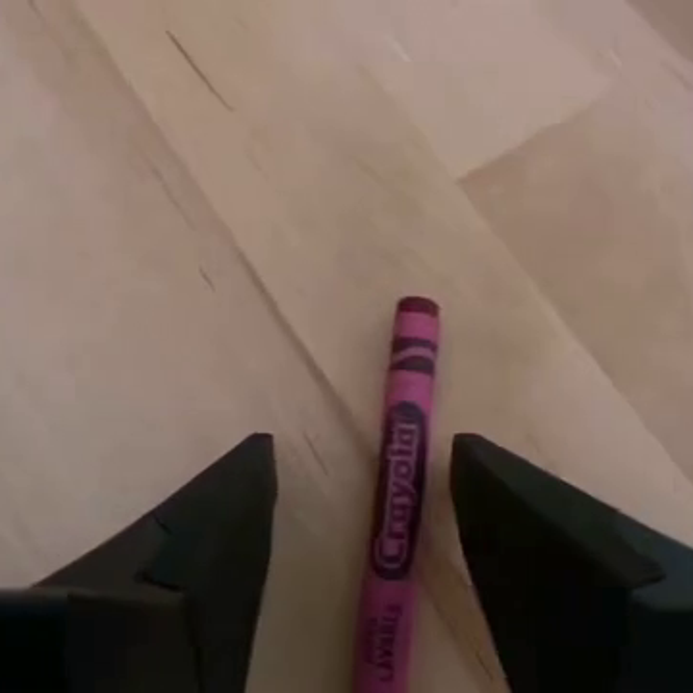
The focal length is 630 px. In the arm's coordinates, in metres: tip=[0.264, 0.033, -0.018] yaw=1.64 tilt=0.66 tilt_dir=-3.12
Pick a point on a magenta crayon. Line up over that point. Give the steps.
Magenta crayon: at (384, 618)
Spot straight below the gripper: (369, 455)
Gap right in the picture ≈ 0.000 m
Gap up in the picture ≈ -0.025 m
Picture right, in the arm's axes = (cos(yaw), sin(yaw)) = (cos(1.64), sin(1.64)) = (-0.069, 0.998)
Picture up, in the arm's axes = (-sin(yaw), cos(yaw)) = (-0.998, -0.069)
Move = gap right * picture right + gap up * picture up = 0.000 * (-0.069, 0.998) + (-0.025) * (-0.998, -0.069) = (0.025, 0.002) m
Target = tip + move = (0.264, 0.033) + (0.025, 0.002) = (0.289, 0.035) m
Distance to move = sqrt(0.025^2 + 0.002^2) = 0.025 m
Lined up before moving (within 0.02 m)? 0.025 >= 0.02, so no
